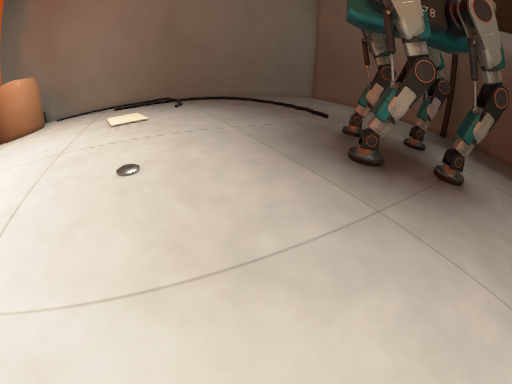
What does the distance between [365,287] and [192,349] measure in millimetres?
171

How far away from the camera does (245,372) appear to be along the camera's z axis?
130mm

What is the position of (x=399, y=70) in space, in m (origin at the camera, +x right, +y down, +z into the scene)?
(1.111, -0.940, 1.380)

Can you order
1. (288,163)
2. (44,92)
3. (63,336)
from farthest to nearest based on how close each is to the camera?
(44,92) → (288,163) → (63,336)

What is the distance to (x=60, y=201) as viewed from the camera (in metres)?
0.31

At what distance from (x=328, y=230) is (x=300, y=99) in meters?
2.02

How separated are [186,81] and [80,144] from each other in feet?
4.39

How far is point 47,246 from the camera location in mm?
213

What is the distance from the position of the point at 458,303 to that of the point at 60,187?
66.2 cm

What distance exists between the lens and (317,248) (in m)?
0.26

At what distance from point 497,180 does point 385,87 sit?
581 millimetres

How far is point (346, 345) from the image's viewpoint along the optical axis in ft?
0.48

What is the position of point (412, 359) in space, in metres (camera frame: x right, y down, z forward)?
(0.129, 0.138, 0.124)

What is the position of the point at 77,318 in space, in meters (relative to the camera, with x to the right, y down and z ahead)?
(-0.162, 0.115, 0.143)

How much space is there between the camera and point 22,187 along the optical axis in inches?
13.53

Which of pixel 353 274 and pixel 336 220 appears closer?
pixel 353 274

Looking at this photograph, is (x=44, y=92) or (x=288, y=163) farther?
(x=44, y=92)

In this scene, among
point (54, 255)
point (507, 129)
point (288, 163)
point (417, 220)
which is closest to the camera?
point (54, 255)

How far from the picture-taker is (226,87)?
1.91 meters

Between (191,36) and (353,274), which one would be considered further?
(191,36)

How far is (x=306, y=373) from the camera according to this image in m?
0.13

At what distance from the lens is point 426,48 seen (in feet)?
1.13

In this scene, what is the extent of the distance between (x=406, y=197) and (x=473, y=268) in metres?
0.20
